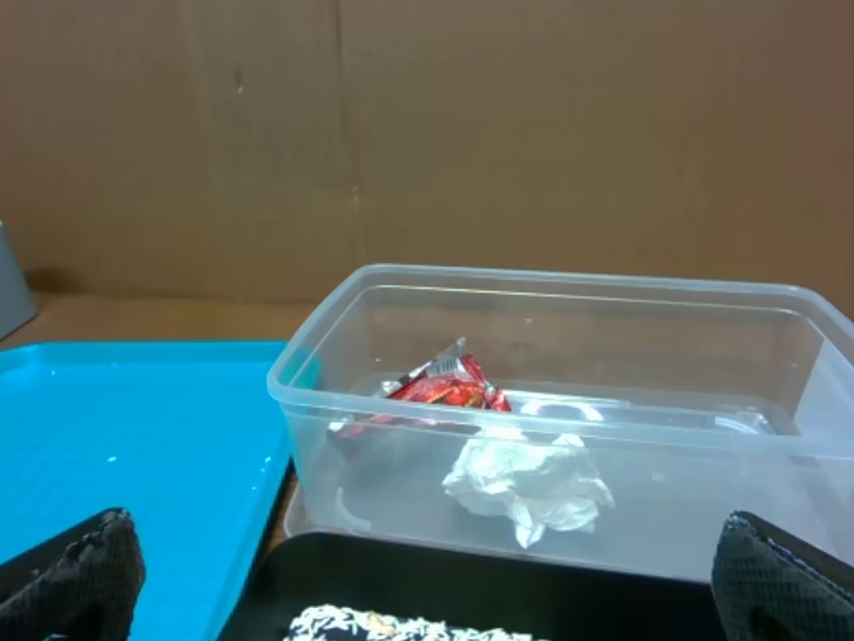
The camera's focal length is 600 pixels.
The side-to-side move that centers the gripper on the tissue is 2.0 inches to the right.
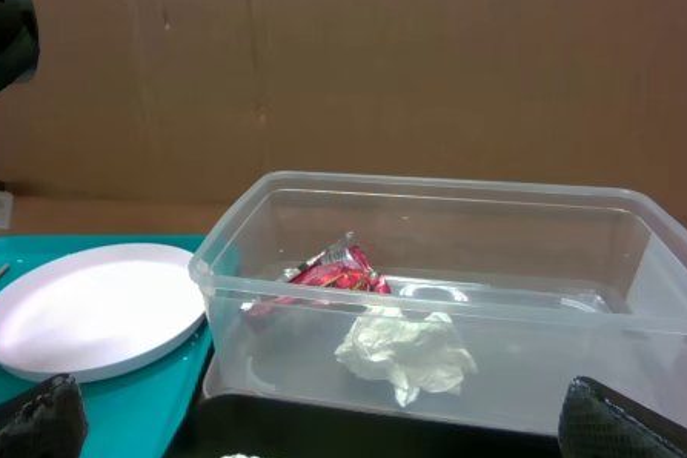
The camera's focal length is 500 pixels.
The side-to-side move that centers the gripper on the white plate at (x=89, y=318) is 7.7 inches to the left.
